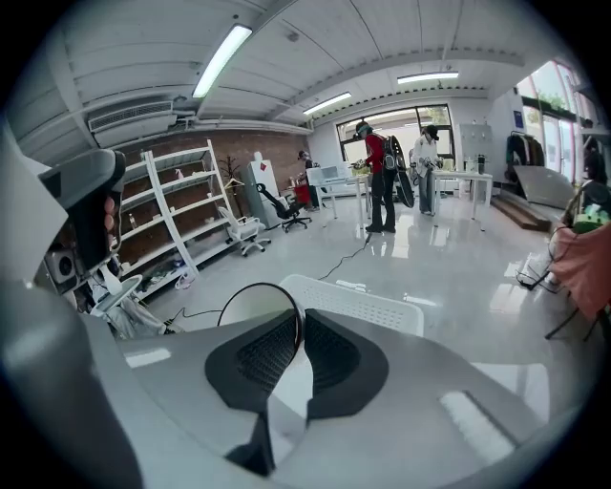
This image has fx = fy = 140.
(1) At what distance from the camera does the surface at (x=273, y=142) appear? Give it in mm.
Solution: roughly 3728 mm
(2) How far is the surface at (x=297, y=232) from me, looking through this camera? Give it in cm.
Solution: roughly 273.6 cm
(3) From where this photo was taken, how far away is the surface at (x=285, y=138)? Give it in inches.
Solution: roughly 159.3 in
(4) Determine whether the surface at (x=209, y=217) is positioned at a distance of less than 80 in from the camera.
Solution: nope
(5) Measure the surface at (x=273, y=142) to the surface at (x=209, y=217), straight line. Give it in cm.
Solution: roughly 283.4 cm
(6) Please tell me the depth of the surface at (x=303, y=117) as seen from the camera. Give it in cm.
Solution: roughly 374.7 cm
